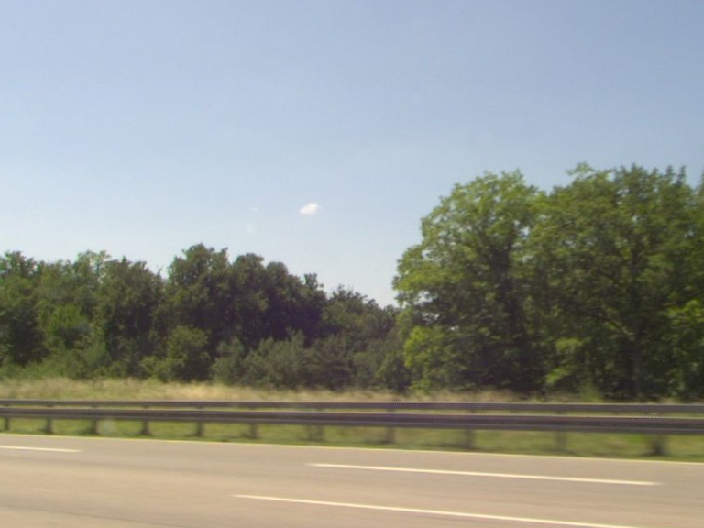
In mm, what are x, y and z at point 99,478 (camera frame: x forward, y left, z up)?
(13501, 3806, -3130)

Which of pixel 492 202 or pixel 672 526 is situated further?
pixel 492 202

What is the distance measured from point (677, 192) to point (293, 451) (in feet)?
144

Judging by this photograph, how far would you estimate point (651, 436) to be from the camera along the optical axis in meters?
16.6

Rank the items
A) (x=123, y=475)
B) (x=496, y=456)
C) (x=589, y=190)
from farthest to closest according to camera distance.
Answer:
(x=589, y=190), (x=496, y=456), (x=123, y=475)

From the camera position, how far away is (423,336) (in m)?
76.0

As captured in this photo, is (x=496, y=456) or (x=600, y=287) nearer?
(x=496, y=456)

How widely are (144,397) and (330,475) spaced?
17.0 m

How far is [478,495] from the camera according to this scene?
37.2 ft

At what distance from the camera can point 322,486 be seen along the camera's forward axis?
12558mm

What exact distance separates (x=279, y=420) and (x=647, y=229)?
129ft

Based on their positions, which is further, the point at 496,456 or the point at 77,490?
the point at 496,456

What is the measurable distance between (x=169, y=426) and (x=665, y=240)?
1382 inches

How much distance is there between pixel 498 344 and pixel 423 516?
173ft

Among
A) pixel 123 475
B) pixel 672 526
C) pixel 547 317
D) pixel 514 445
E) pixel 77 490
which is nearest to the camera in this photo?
pixel 672 526

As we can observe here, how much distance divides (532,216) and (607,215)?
896cm

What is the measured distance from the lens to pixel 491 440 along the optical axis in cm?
2096

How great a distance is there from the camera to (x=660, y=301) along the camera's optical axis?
52.5 meters

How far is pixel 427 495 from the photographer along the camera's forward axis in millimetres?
11408

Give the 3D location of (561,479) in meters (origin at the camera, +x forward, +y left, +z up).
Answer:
(12.98, -3.12, -3.07)

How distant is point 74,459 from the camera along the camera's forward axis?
16777 mm

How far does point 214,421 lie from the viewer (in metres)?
22.3

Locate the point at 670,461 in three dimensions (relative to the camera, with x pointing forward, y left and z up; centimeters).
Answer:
(1593, -583, -344)
